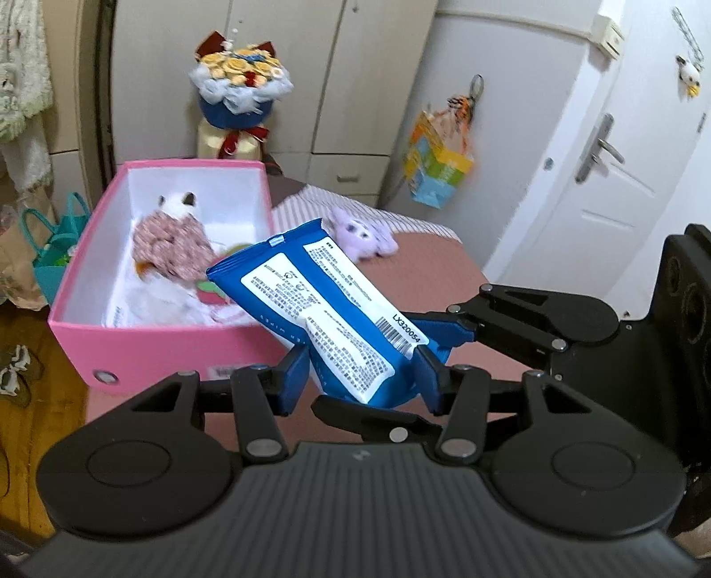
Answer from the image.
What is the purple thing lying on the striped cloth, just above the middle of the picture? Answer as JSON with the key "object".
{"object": "a purple plush toy"}
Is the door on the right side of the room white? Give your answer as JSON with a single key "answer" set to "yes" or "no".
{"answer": "yes"}
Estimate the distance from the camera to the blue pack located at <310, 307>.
0.165 m
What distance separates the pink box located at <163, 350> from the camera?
0.218 m
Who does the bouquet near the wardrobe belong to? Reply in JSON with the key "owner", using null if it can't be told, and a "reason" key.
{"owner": null, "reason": "The photo doesn't show who the bouquet belongs to."}
